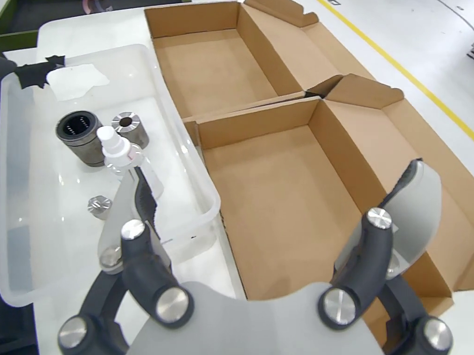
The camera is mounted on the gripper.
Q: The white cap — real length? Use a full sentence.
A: The object referred to as the white cap is roughly 4.3 cm long.
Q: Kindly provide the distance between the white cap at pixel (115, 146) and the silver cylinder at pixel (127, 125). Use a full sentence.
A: Between the white cap at pixel (115, 146) and the silver cylinder at pixel (127, 125), the distance is 13.7 cm.
